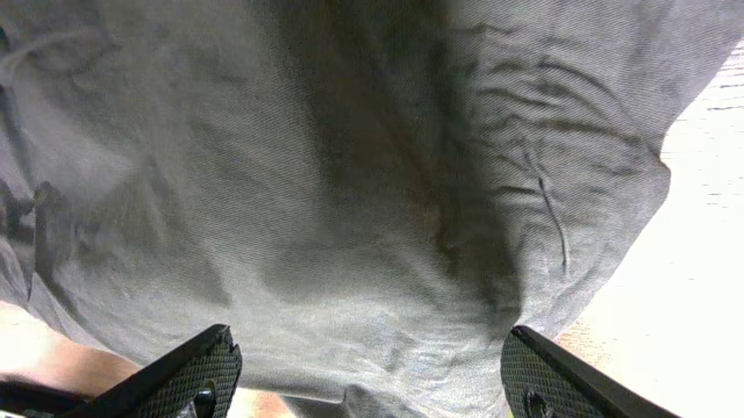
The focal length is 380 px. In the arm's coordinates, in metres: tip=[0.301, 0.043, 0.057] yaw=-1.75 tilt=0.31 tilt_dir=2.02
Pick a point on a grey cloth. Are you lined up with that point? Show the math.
Grey cloth: at (360, 174)
Spot straight below the gripper: (405, 223)
Offset right in the image ≈ -0.018 m
Offset up in the image ≈ 0.015 m
Image right, in the arm's axes = (cos(yaw), sin(yaw)) = (cos(-1.75), sin(-1.75)) = (-0.178, -0.984)
Image up, in the arm's axes = (-sin(yaw), cos(yaw)) = (0.984, -0.178)
Move = offset right × image right + offset up × image up = -0.018 × (-0.178, -0.984) + 0.015 × (0.984, -0.178) = (0.018, 0.015) m
New position = tip + move = (0.301, 0.043) + (0.018, 0.015) = (0.319, 0.058) m
Length of the move = √(0.018² + 0.015²) = 0.023 m
Lined up (within 0.02 m)? 0.023 ≥ 0.02, so no
